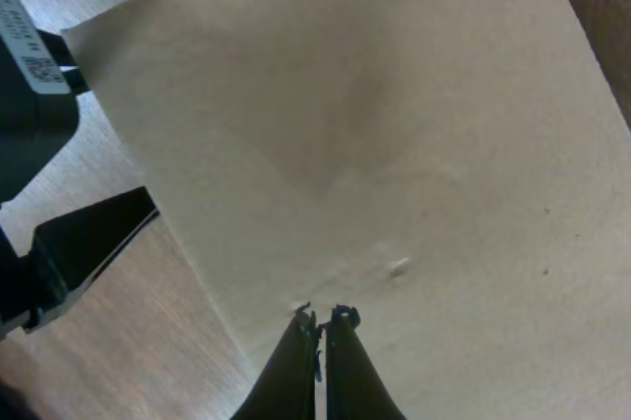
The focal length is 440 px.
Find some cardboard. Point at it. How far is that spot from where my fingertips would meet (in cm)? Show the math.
Where the fingertips would meet: pixel (320, 336), depth ≈ 9.5 cm
Cardboard: pixel (347, 81), depth ≈ 12.8 cm
Ahead = object depth - fingertip depth = 12.8 - 9.5 = 3.3 cm
Right of the fingertips ≈ 0.8 cm
Down from the fingertips ≈ -6.2 cm
Total distance = sqrt(ahead^2 + right^2 + down^2) = sqrt(3.3^2 + 0.8^2 + (-6.2)^2) = 7.1 cm
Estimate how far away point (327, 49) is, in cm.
12.7
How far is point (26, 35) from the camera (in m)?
0.09
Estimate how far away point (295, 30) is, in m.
0.13
